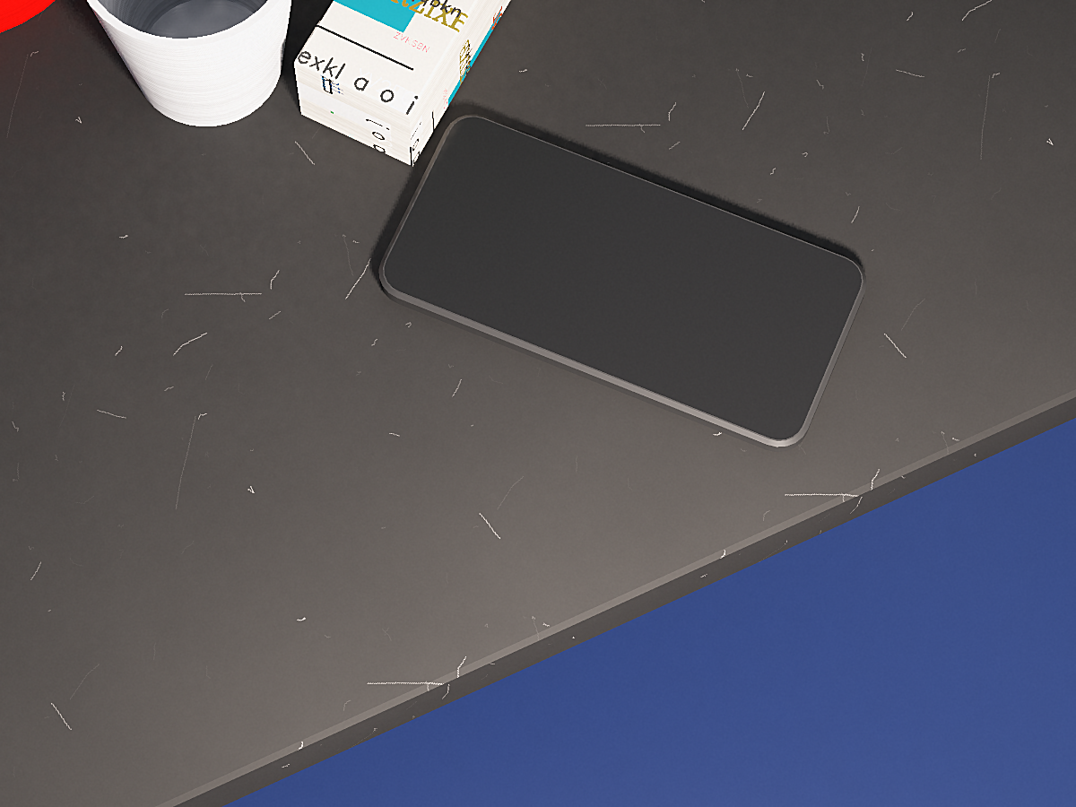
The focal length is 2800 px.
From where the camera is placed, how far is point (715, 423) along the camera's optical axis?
0.962 m

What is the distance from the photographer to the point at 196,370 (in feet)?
3.195

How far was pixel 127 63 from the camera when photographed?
97.4cm

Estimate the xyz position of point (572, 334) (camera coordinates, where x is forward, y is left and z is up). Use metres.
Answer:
(0.972, -0.012, 0.024)

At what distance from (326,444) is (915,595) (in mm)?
825

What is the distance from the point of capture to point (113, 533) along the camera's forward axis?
951 mm

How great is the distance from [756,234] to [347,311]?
14.7 cm

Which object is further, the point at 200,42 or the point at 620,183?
the point at 620,183

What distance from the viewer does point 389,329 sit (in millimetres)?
981

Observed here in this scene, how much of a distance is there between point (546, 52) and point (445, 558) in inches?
7.78

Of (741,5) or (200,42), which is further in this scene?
(741,5)

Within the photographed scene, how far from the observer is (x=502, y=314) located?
3.196ft

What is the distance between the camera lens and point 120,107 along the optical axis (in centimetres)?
101.2

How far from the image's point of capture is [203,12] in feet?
3.353

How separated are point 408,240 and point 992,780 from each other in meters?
0.817

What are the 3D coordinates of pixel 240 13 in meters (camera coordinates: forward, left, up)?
(1.022, 0.109, 0.143)
